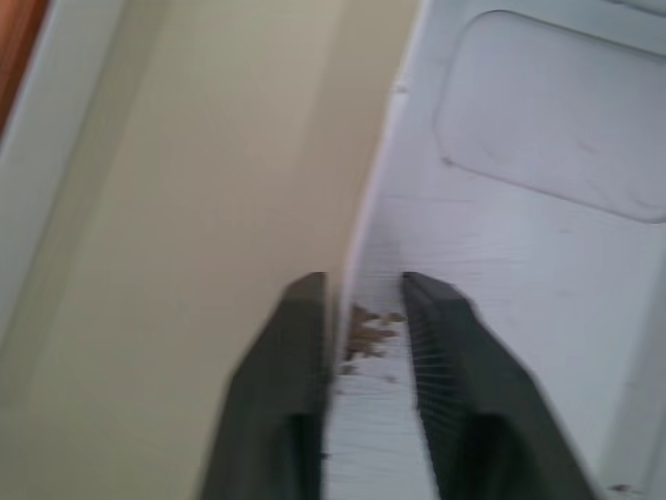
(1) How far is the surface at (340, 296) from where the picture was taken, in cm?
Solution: Somewhere near 9.8 centimeters.
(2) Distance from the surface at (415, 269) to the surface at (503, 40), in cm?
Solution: About 6.4 centimeters apart.
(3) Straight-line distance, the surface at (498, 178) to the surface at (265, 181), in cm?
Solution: I'd say 6.1 centimeters.
